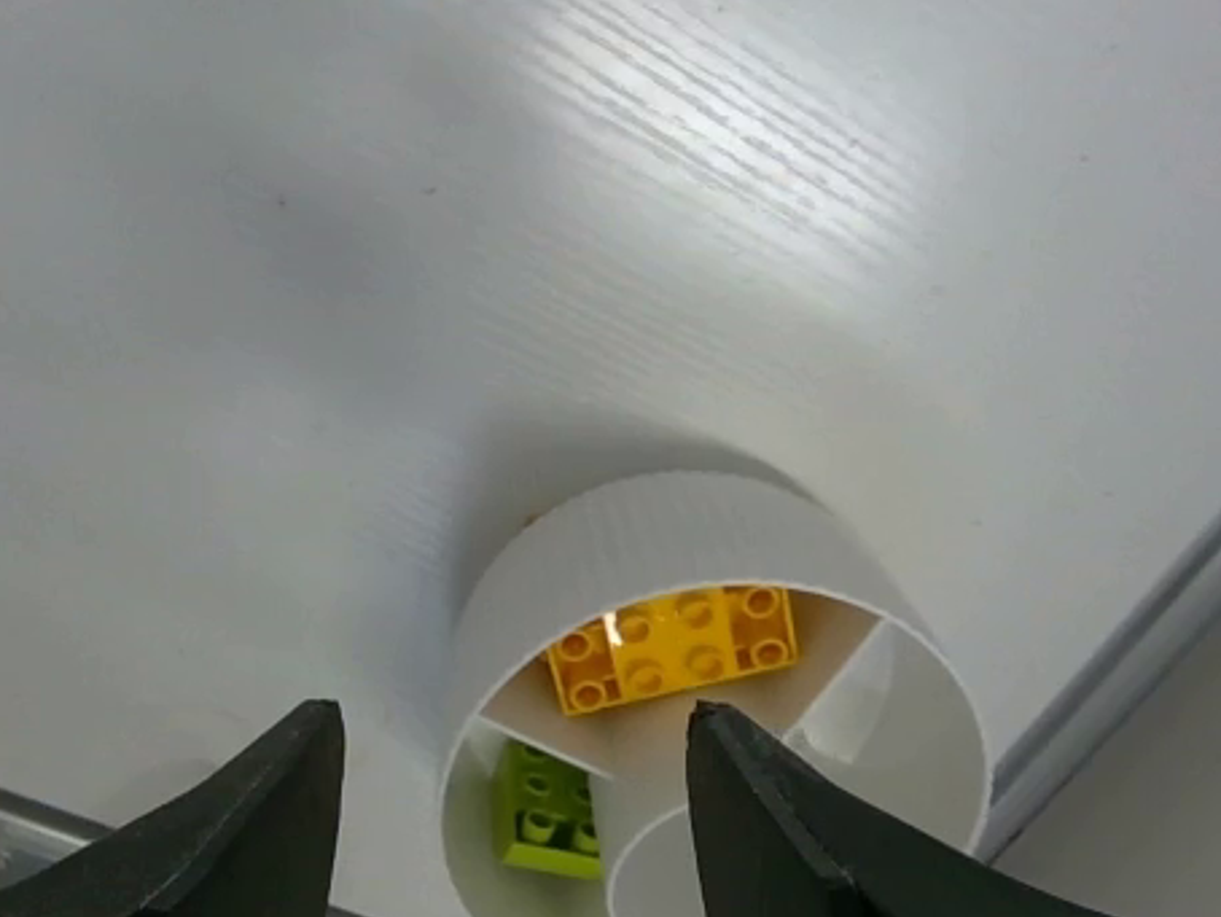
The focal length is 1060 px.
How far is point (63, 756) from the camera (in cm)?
37.8
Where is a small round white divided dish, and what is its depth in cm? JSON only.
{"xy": [541, 584], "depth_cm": 28.0}
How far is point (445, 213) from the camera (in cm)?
29.7
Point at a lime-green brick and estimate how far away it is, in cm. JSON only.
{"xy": [552, 805], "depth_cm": 32.9}
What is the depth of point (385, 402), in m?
0.32
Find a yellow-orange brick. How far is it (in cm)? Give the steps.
Pixel: (676, 646)
Edge pixels: (550, 673), (794, 617)
Size in the image = sqrt((794 - 550)^2 + (673 - 617)^2) = 250 px
Physical size: about 6.5 cm
Depth = focal length * physical size / size in the image = 1060 * 6.5 / 250 = 27.6 cm
